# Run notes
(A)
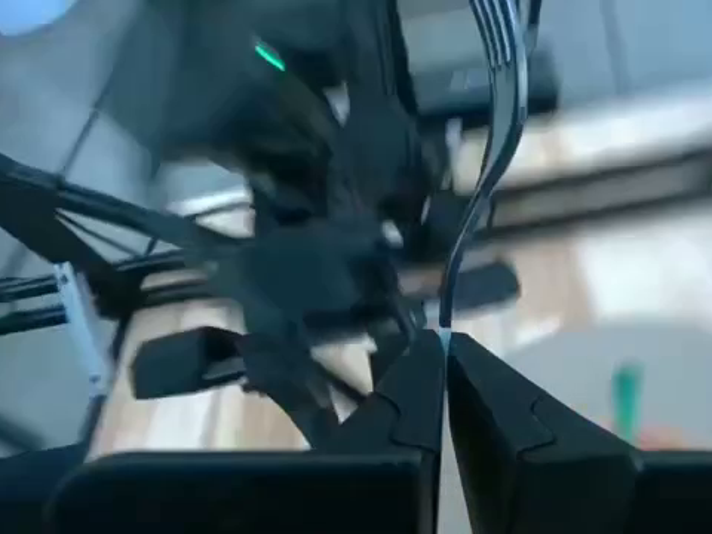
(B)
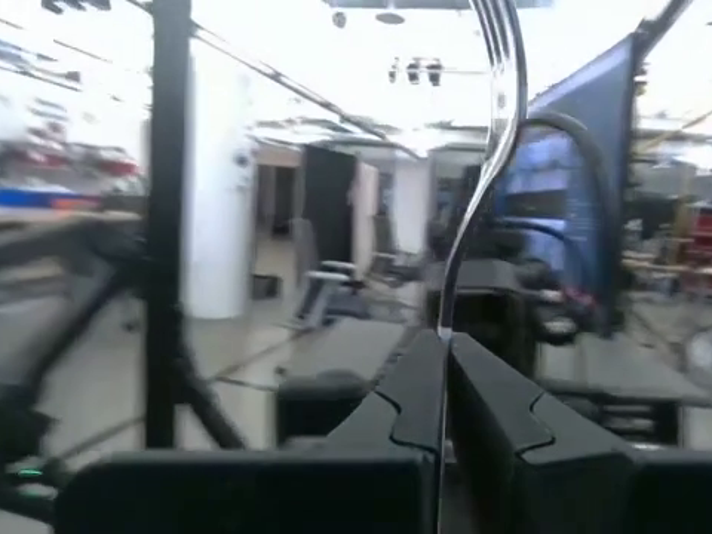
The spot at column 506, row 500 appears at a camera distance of 2.4 inches.
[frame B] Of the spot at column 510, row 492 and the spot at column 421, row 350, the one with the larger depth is the spot at column 421, row 350.
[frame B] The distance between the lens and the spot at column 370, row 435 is 2.4 inches.
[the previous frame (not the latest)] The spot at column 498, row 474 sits 2.5 inches from the camera.
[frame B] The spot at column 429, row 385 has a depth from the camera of 3.0 inches.
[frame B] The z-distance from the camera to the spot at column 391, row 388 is 3.0 inches.
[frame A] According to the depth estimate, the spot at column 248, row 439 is 17.7 inches from the camera.
